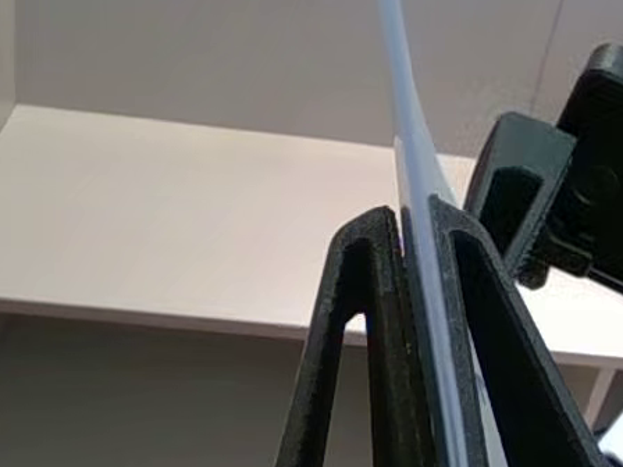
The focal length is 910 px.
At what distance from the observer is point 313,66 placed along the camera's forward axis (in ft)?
4.209

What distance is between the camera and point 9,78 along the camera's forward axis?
1.234m

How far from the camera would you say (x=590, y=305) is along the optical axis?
1046 mm

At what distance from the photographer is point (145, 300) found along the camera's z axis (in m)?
0.944

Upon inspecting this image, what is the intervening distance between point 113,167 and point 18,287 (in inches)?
11.07

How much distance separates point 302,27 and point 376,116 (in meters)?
0.170

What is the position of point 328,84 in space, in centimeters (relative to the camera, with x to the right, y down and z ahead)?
(2.1, -21.2, 129.8)

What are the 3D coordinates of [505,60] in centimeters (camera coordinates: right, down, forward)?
(27.3, -24.6, 129.8)

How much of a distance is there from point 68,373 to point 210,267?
39.7 cm

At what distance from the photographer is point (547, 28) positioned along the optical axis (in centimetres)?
127.9

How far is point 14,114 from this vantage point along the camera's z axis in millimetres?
1249

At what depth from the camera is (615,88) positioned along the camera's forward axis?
0.182m

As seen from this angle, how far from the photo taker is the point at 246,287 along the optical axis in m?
1.000

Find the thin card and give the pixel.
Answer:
(406, 111)

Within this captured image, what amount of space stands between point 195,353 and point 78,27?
50.2cm
